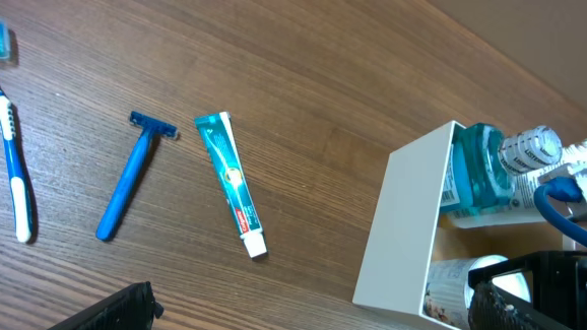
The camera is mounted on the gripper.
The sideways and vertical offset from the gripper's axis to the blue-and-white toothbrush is 241 millimeters left and 15 millimeters up.
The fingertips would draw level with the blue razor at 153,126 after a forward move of 214 millimeters.
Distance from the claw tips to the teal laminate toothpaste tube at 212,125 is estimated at 257 millimeters.
